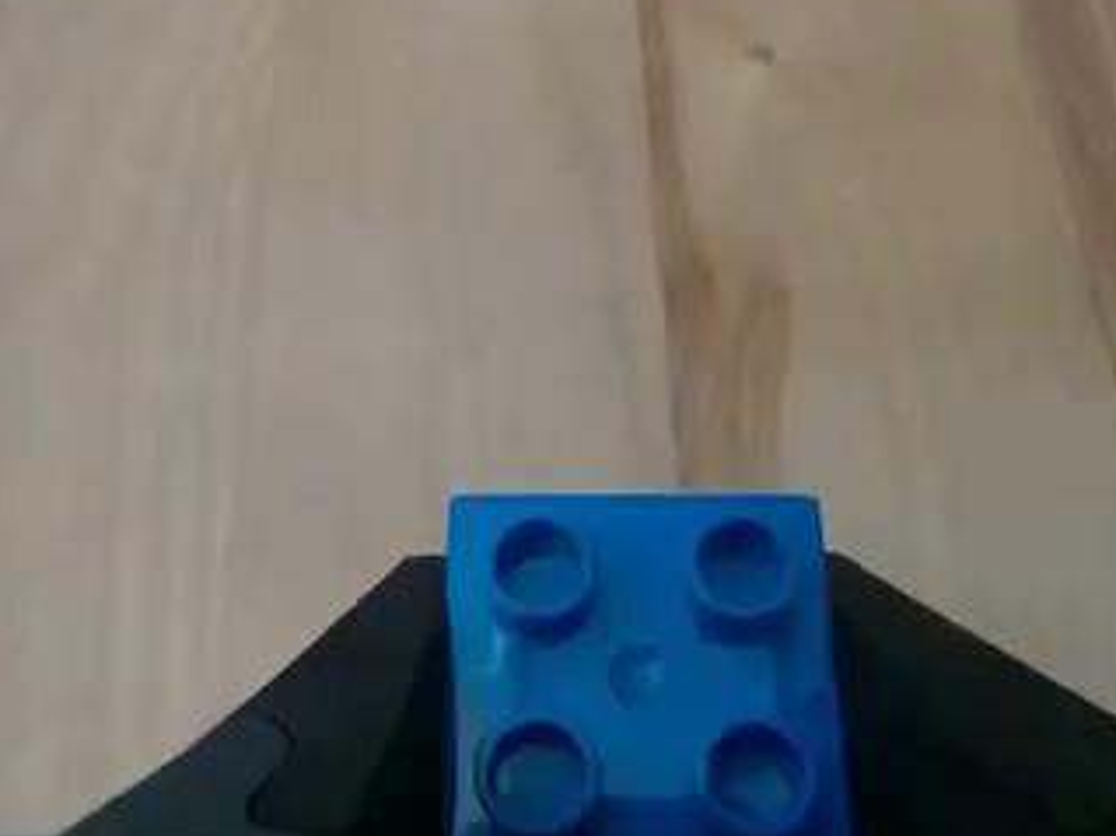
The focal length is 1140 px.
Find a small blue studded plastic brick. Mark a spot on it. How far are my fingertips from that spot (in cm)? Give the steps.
Where the fingertips would meet: pixel (611, 625), depth ≈ 11.0 cm
Small blue studded plastic brick: pixel (648, 767), depth ≈ 8.7 cm
Forward = object depth − fingertip depth = 8.7 − 11.0 = -2.3 cm
Right of the fingertips ≈ 0.1 cm
Down from the fingertips ≈ 0.7 cm
Straight-line distance = √(forward² + right² + down²) = √((-2.3)² + 0.1² + 0.7²) = 2.4 cm
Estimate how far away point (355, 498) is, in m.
0.117
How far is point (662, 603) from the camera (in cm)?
9.2
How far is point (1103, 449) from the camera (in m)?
0.116
